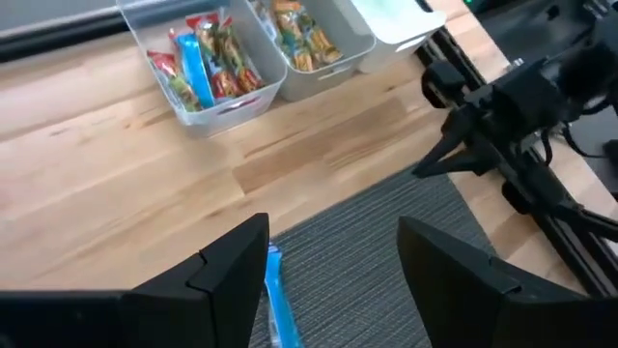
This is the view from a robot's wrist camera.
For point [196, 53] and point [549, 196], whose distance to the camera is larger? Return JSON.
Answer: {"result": "point [549, 196]"}
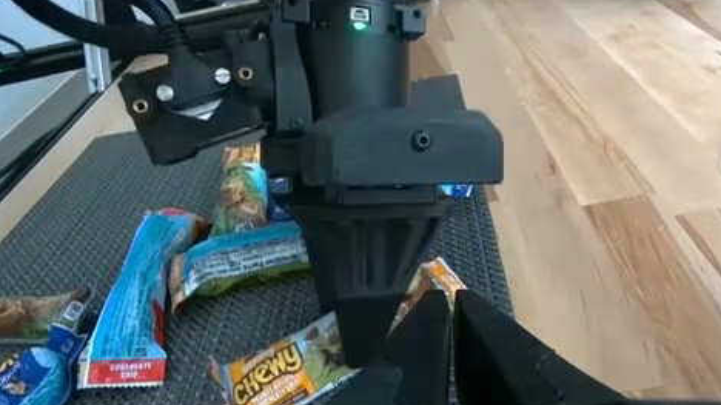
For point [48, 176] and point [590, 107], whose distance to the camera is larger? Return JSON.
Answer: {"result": "point [48, 176]"}
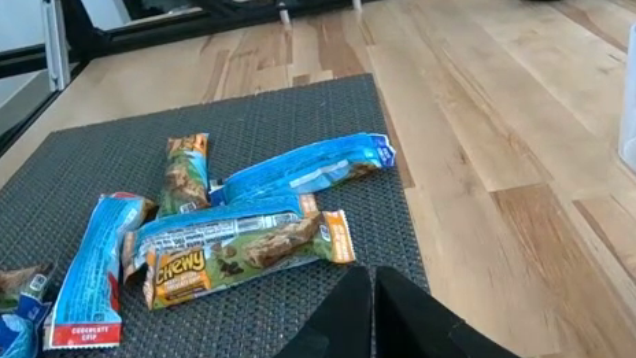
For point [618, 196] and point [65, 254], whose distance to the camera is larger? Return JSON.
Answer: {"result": "point [65, 254]"}
